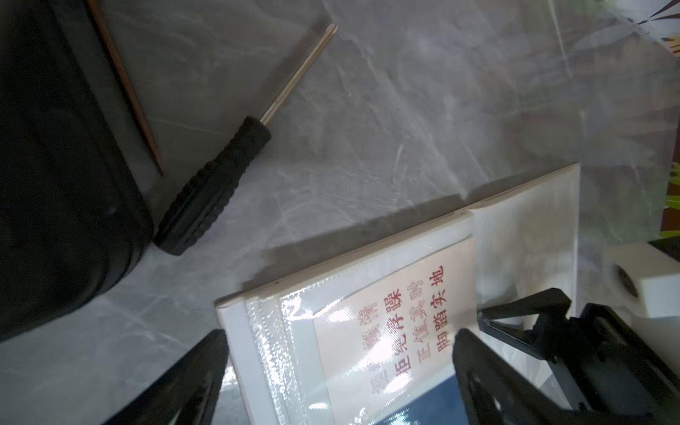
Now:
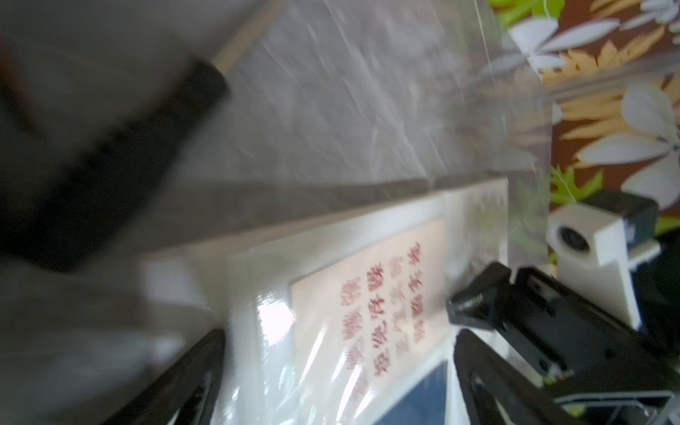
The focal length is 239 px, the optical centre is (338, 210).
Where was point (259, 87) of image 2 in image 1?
[295, 124]
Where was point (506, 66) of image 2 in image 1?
[593, 47]
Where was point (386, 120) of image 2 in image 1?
[413, 135]
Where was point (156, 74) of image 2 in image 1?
[225, 128]
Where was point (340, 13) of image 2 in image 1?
[369, 47]
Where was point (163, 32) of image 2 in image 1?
[229, 98]
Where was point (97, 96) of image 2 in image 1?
[192, 148]
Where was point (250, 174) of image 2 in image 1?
[286, 191]
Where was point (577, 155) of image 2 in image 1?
out of view
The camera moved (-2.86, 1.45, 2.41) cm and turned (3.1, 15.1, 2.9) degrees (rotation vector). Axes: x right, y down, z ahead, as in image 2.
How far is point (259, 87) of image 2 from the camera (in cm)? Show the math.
In image 1: (295, 124)
Lens distortion: small, but non-square pixels can throw off triangulation
Estimated depth ≈ 10.9 cm
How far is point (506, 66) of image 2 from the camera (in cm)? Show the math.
In image 1: (593, 47)
Lens distortion: small, but non-square pixels can throw off triangulation
Estimated depth ≈ 33.7 cm
